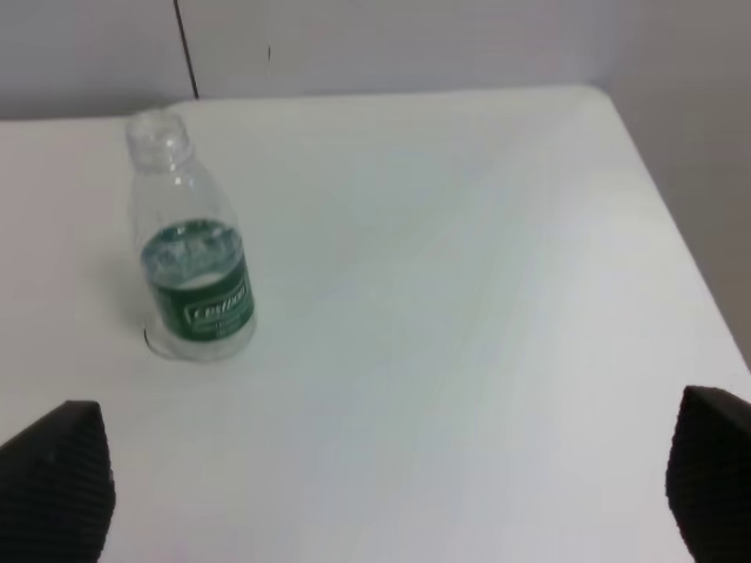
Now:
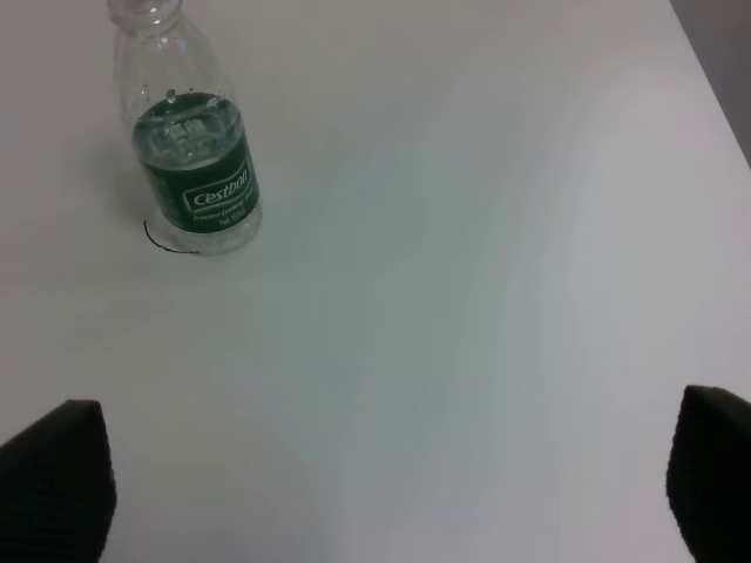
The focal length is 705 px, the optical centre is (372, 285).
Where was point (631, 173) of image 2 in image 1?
[596, 291]
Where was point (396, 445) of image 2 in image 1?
[376, 552]
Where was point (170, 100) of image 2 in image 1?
[179, 228]
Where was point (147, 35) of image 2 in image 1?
[162, 177]
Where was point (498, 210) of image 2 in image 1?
[474, 324]
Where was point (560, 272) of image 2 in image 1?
[531, 384]
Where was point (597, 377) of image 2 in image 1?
[567, 486]
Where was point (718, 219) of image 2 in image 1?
[676, 337]
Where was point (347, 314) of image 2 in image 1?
[333, 422]
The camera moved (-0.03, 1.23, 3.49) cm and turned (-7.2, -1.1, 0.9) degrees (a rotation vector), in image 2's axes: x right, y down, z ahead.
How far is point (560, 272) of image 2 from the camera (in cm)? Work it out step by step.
Same point in image 1: (531, 384)
Lens distortion: small
Corrected for the turn = (531, 384) rotated by (7.2, 1.1, -0.9) degrees = (545, 292)
Shift in y = 292 − 272 = 20 px
Pixels from centre = 292 − 285 = 7 px
Depth = (focal length × move down − pixels from centre × move ahead) / shift = (705 × 1.23 − 7 × 3.49) / 20 = (867.15 − 24.43) / 20 = 842.72 / 20 = 42.1 cm
